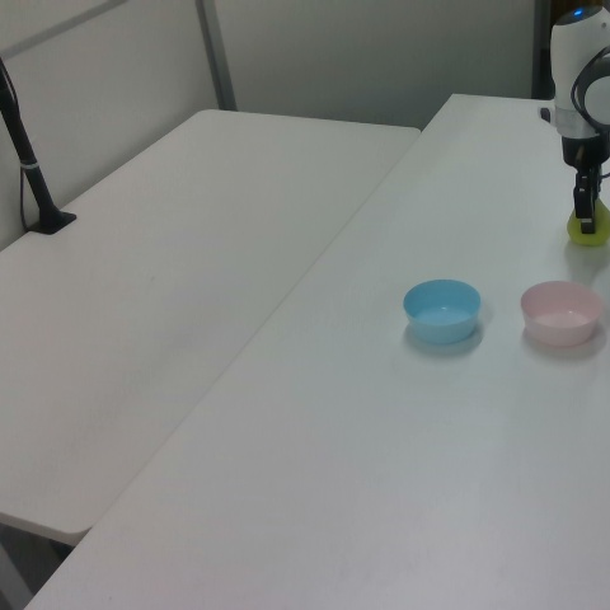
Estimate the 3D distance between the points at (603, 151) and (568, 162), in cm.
5.5
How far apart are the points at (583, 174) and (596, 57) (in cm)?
18.8
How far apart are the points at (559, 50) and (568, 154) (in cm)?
17.1
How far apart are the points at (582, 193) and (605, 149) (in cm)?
7.7
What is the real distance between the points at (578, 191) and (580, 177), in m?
0.029
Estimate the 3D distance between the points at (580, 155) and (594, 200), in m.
0.083
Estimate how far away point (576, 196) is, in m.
1.221
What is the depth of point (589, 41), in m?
1.096
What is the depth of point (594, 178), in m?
1.249
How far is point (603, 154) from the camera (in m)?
1.211
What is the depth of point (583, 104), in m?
1.058
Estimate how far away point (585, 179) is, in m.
1.232
